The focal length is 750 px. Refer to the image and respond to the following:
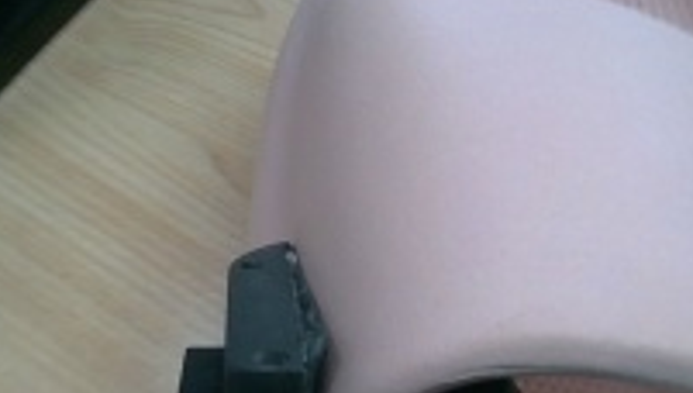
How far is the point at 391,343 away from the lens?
79mm

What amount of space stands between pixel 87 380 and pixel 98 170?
0.06 meters

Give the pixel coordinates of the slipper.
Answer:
[570,143]

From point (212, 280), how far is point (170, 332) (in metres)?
0.02

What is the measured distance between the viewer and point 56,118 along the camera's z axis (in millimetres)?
195

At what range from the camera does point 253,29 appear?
219 mm

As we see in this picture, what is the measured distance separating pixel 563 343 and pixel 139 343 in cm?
11.3

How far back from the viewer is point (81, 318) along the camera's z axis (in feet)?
0.54

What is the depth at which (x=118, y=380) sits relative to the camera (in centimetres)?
15.9

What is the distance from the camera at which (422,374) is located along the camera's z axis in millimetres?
75

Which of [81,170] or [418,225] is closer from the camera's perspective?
[418,225]

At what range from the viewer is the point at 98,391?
0.16m

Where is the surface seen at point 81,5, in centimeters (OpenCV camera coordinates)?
(-7.7, -5.6, 21.6)

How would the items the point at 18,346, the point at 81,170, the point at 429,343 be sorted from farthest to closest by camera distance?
1. the point at 81,170
2. the point at 18,346
3. the point at 429,343

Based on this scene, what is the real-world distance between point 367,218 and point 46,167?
12.2 cm

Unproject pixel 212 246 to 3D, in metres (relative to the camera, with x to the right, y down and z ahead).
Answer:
(-0.033, 0.012, 0.180)

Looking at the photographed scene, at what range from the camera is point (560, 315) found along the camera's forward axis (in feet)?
0.26
